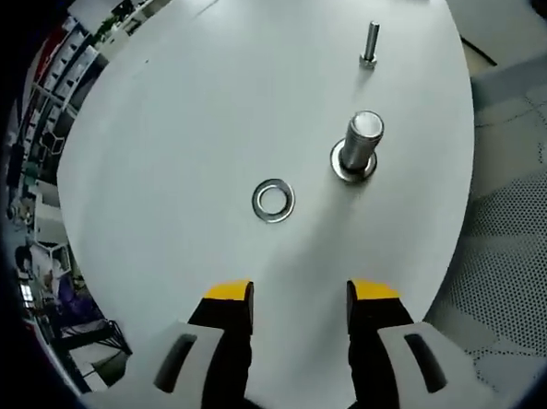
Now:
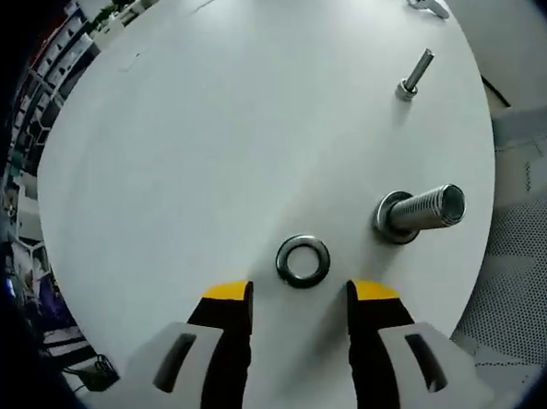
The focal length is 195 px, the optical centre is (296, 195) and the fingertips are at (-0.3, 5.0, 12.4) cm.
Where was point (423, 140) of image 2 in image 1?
[386, 101]
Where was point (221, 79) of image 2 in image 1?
[217, 75]
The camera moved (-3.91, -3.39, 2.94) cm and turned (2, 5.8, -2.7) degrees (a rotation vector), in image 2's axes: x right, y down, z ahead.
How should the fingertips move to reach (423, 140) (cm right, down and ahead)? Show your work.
Same point in image 1: (386, 101)
Lens distortion: too large to triangulate
Depth by eye ≈ 14.5 cm
Right of the camera ≈ 11.6 cm
Down from the camera ≈ -5.1 cm
From the fingertips = (right, down, depth) - fingertips = (11.6, -5.1, 14.5) - (-0.3, 5.0, 12.4) = (11.9, -10.1, 2.1) cm
Is that point where the fingertips would close? no
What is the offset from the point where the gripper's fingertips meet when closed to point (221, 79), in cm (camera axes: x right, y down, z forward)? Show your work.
Same point in image 1: (217, 75)
Lens distortion: too large to triangulate
Depth by eye ≈ 16.4 cm
Right of the camera ≈ -7.7 cm
Down from the camera ≈ -12.0 cm
From the fingertips = (right, down, depth) - fingertips = (-7.7, -12.0, 16.4) - (-0.3, 5.0, 12.4) = (-7.4, -17.0, 4.0) cm
Is that point where the fingertips would close? no
